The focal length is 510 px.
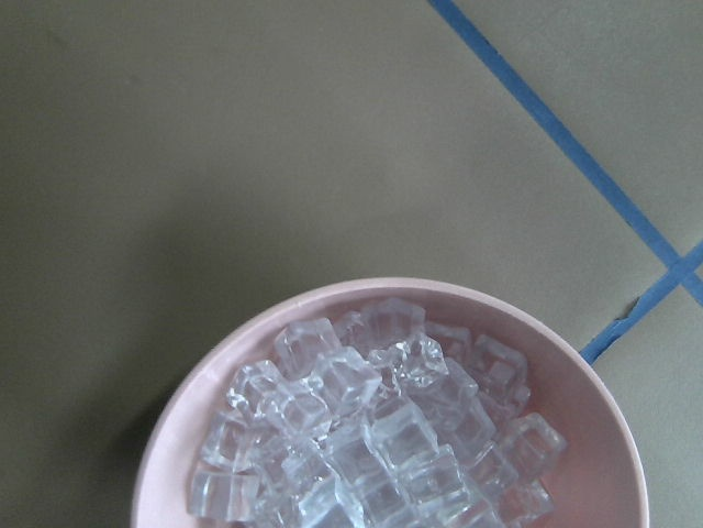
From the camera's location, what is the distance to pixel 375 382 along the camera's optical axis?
235 mm

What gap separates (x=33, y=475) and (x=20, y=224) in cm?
14.5

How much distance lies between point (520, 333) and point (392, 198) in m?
0.11

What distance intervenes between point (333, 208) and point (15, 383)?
0.21 metres

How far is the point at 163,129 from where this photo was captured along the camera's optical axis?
28.6cm

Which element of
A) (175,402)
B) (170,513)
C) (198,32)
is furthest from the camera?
(198,32)

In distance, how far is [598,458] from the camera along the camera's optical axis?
220mm

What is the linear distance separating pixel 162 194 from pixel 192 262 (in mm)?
42

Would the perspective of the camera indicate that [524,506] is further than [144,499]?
Yes

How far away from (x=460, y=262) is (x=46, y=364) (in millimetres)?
245

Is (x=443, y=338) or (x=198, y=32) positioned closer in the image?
(x=443, y=338)

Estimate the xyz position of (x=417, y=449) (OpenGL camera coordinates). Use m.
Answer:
(0.030, -0.087, -0.237)

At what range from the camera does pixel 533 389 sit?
249 millimetres

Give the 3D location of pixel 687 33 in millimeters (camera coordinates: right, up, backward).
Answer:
(192, 131, -289)

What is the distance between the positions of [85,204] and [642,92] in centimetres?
32.3

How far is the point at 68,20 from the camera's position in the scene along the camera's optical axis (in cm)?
28.2

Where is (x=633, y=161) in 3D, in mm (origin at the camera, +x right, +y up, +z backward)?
(161, 58, -291)

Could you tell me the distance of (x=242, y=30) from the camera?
28.5 centimetres

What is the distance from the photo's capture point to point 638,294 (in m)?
0.29

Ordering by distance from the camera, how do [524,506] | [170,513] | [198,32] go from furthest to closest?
1. [198,32]
2. [524,506]
3. [170,513]

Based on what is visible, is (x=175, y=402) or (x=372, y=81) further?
(x=372, y=81)

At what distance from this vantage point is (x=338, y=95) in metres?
0.29

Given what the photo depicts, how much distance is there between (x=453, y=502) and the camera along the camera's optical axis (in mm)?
242
